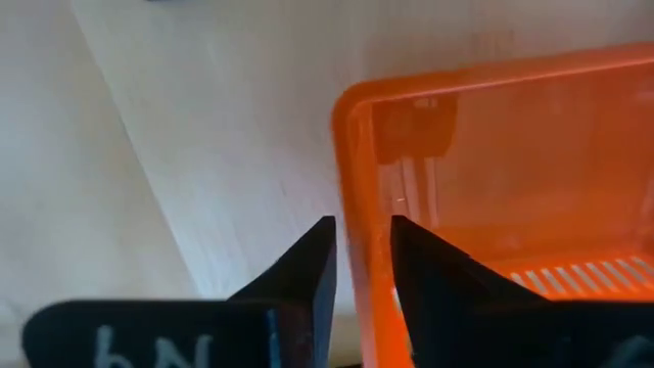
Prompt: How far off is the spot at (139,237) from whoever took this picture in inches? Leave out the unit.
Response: 5.8

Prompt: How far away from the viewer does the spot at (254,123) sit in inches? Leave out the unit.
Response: 5.2

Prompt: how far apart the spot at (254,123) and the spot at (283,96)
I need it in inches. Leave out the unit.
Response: 0.6

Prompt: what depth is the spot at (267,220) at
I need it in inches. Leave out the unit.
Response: 5.9

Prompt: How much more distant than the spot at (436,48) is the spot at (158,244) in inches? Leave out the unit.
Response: 1.0

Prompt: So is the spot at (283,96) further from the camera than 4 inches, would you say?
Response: yes

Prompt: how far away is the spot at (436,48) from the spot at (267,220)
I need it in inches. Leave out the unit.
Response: 3.9

